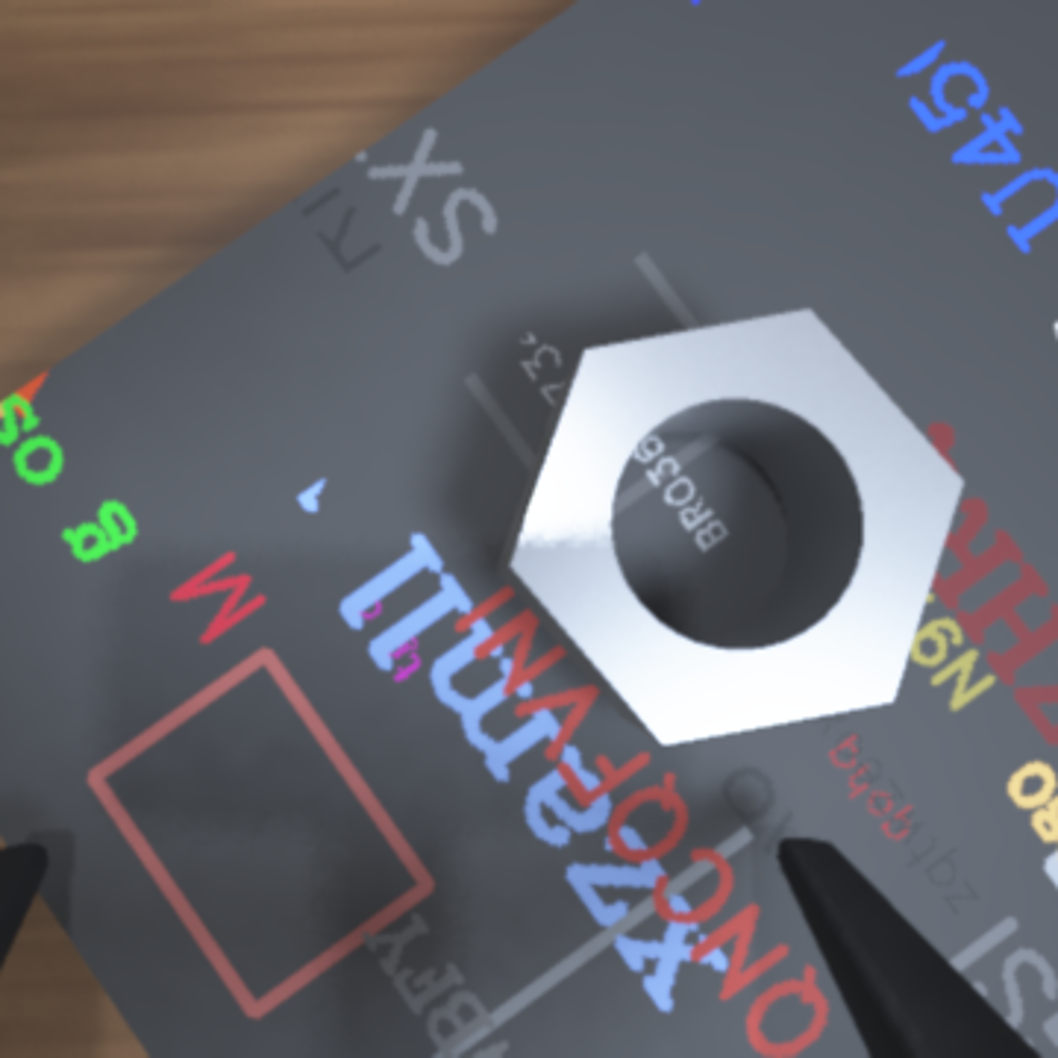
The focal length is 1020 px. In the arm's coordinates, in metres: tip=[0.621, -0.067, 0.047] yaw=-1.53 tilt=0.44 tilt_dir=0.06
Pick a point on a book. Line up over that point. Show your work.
Book: pixel (439, 777)
Where the gripper would land: (414, 832)
Error right in the picture ≈ 0.003 m
Error up in the picture ≈ 0.006 m
Picture right, in the arm's axes = (cos(yaw), sin(yaw)) = (cos(-1.53), sin(-1.53)) = (0.041, -0.999)
Picture up, in the arm's axes = (-sin(yaw), cos(yaw)) = (0.999, 0.041)
Move = error right · picture right + error up · picture up = 0.003 · (0.041, -0.999) + 0.006 · (0.999, 0.041) = (0.006, -0.003) m
Goal = tip + move = (0.621, -0.067) + (0.006, -0.003) = (0.627, -0.070) m
Length of the move = √(0.006² + (-0.003)²) = 0.007 m
Already lined up (within 0.02 m)? 0.007 < 0.02, so yes
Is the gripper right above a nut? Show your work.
Nut: pixel (827, 489)
Where the gripper would land: (414, 832)
Error right in the picture ≈ 0.043 m
Error up in the picture ≈ 0.037 m
Picture right, in the arm's axes = (cos(yaw), sin(yaw)) = (cos(-1.53), sin(-1.53)) = (0.041, -0.999)
Picture up, in the arm's axes = (-sin(yaw), cos(yaw)) = (0.999, 0.041)
Move = error right · picture right + error up · picture up = 0.043 · (0.041, -0.999) + 0.037 · (0.999, 0.041) = (0.039, -0.041) m
Goal = tip + move = (0.621, -0.067) + (0.039, -0.041) = (0.660, -0.108) m
Length of the move = √(0.039² + (-0.041)²) = 0.057 m
Lined up (within 0.02 m)? 0.057 ≥ 0.02, so no
